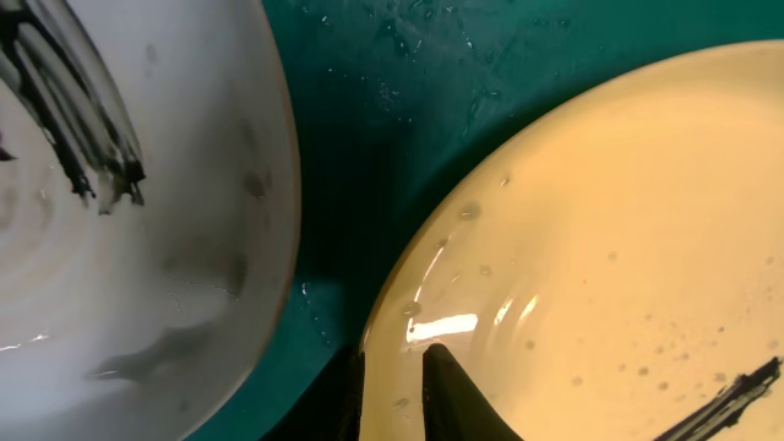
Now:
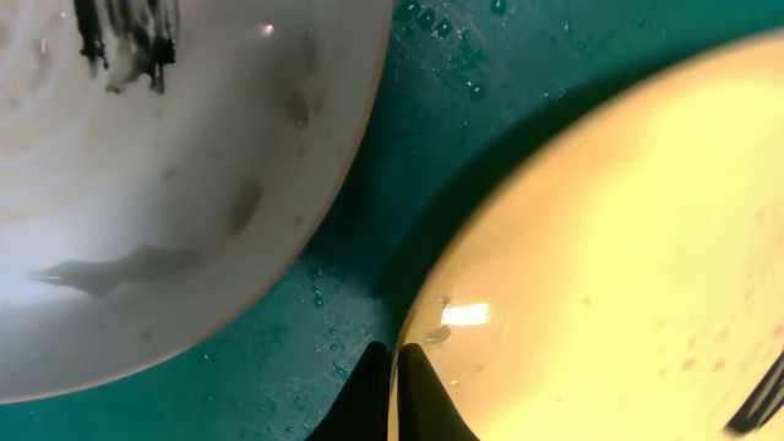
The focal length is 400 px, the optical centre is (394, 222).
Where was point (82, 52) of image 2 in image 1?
[73, 190]
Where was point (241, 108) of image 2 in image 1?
[209, 197]
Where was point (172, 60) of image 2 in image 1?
[143, 176]
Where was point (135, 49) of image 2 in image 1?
[112, 176]
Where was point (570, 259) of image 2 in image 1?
[542, 246]
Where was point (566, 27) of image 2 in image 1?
[468, 46]
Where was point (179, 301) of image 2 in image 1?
[204, 370]
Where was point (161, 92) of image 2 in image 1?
[141, 203]
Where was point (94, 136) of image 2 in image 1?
[101, 252]
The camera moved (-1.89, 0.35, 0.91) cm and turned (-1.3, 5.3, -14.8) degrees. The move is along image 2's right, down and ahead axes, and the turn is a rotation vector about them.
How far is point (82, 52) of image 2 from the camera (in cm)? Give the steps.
In image 1: (73, 190)
Lens distortion: small
With the camera's turn undone = (73, 190) rotated by (1.3, -5.3, 14.8) degrees = (28, 85)
Shift in x = 28 - 82 = -54 px
Pixels from centre = 28 - 394 = -366 px
Depth = (focal length * move right - pixels from centre * move ahead) / shift = (400 * (-1.89) - (-366) * 0.91) / (-54) = (-756 - (-333.06)) / (-54) = -422.94 / (-54) = 7.8 cm
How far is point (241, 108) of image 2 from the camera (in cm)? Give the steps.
In image 1: (209, 197)
Lens distortion: small
With the camera's turn undone = (209, 197) rotated by (1.3, -5.3, 14.8) degrees = (176, 133)
Shift in x = 176 - 241 = -65 px
Pixels from centre = 176 - 394 = -218 px
Depth = (focal length * move right - pixels from centre * move ahead) / shift = (400 * (-1.89) - (-218) * 0.91) / (-65) = (-756 - (-198.38)) / (-65) = -557.62 / (-65) = 8.6 cm
